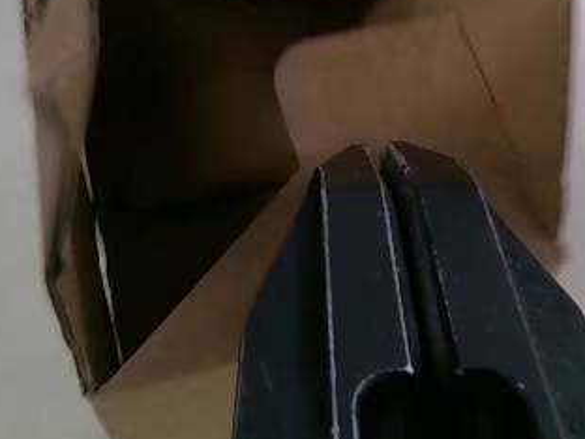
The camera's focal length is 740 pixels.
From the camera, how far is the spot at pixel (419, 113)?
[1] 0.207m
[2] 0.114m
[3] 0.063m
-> [2]
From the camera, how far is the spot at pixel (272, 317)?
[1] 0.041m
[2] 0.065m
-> [2]
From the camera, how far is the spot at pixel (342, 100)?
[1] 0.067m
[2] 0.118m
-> [2]
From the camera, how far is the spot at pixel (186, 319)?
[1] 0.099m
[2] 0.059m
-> [1]
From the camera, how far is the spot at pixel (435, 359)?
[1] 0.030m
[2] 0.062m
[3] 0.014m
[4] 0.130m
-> [2]
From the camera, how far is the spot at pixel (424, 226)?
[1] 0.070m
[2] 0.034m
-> [1]
